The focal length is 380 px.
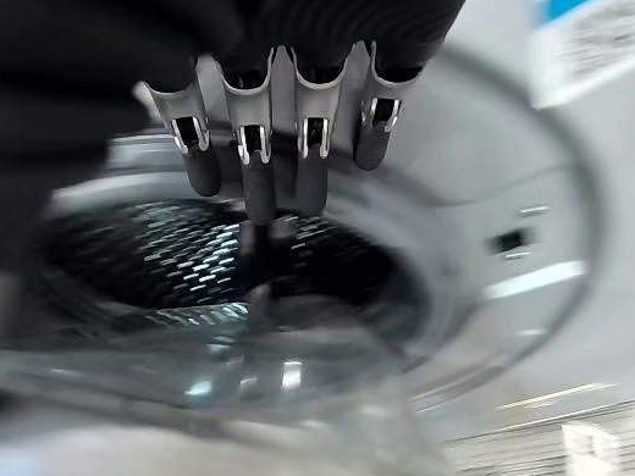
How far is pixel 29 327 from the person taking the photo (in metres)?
0.178

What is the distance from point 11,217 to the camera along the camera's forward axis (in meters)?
0.071

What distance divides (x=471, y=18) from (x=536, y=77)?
3.4cm

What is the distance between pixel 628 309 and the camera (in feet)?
0.863

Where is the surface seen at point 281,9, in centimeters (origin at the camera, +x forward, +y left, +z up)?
(6.4, 0.6, 3.6)

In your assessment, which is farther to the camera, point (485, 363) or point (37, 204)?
point (485, 363)

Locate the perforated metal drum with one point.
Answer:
(176, 256)

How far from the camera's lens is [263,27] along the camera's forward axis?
0.219 ft

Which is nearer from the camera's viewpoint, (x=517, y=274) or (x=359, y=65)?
(x=359, y=65)

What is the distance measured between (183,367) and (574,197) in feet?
0.694

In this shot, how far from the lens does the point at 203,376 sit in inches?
8.09

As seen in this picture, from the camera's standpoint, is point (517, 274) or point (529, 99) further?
point (517, 274)

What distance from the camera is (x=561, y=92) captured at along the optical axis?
0.150 m

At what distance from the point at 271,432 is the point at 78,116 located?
0.158 m

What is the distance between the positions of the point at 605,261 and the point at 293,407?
0.190 meters

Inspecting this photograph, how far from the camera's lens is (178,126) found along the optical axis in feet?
0.359

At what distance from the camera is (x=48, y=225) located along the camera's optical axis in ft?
0.505

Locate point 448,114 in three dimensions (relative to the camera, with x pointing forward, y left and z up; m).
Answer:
(0.152, -0.048, 0.045)
